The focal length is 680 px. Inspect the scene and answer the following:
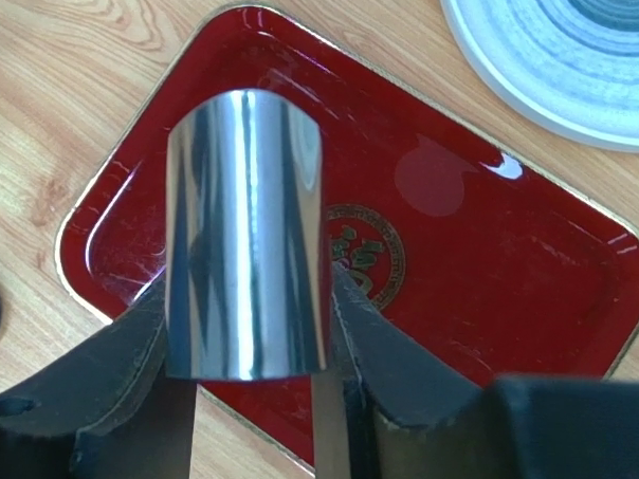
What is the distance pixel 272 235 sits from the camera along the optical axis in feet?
0.36

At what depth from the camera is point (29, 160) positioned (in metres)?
0.34

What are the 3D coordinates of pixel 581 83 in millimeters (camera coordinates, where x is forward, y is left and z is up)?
(327, -121, 73)

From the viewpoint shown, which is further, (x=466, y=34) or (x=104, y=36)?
(x=104, y=36)

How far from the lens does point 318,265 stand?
0.12 meters

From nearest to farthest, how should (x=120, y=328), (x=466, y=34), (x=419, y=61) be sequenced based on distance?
(x=120, y=328)
(x=466, y=34)
(x=419, y=61)

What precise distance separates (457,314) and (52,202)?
0.673ft

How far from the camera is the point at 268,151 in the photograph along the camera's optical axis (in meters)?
0.12

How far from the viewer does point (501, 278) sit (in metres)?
0.33

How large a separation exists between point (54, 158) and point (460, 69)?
8.20 inches

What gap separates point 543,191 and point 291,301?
240 mm

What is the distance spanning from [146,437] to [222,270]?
0.04 metres

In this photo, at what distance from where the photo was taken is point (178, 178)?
119mm

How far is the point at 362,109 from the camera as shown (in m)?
0.33

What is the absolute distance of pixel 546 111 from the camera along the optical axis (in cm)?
31.4

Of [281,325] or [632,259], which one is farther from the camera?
[632,259]

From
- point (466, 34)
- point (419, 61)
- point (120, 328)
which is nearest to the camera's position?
point (120, 328)

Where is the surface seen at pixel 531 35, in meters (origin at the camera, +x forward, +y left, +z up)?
(0.329, -0.100, 0.097)

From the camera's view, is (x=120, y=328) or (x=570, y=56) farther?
(x=570, y=56)

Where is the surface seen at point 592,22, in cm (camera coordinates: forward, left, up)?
(33.0, -12.8, 10.3)

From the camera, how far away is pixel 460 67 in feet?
1.11

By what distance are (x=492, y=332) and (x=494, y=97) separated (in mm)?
111

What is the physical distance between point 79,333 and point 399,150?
0.18 meters
